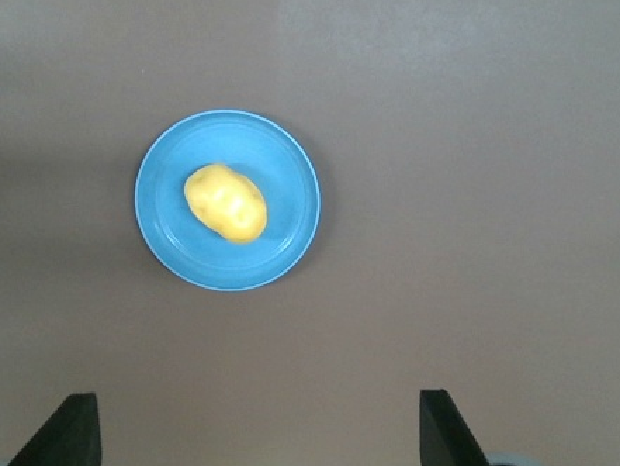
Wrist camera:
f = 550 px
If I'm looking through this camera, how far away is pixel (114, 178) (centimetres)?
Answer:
The camera is 58.6 cm from pixel (114, 178).
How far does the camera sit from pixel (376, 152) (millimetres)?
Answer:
Close to 582 mm.
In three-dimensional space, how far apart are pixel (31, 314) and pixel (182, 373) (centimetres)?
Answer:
Looks like 18.8 cm.
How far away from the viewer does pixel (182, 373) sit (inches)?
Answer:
I'd say 25.6 in.
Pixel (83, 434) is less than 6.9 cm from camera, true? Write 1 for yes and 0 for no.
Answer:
0
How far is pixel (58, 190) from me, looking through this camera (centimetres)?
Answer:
About 58.9 cm.
